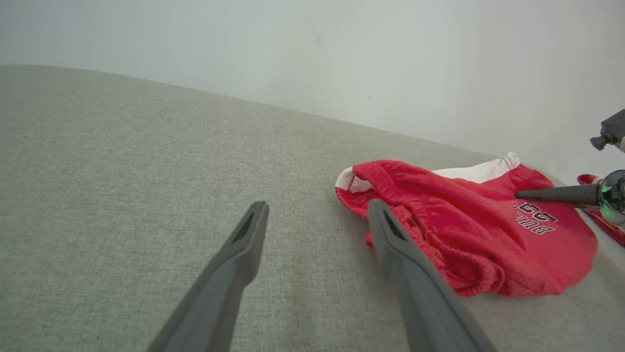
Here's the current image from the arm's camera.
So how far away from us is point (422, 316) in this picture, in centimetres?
6.1 centimetres from the camera.

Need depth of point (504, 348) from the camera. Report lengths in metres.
Roughly 0.161 metres from the viewpoint.

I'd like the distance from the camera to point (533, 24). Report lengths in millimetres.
I'd say 531 millimetres.

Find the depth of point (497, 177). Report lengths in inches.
Approximately 12.7 inches.

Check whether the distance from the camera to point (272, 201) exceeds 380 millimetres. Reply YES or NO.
NO

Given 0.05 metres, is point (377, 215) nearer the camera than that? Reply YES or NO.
NO

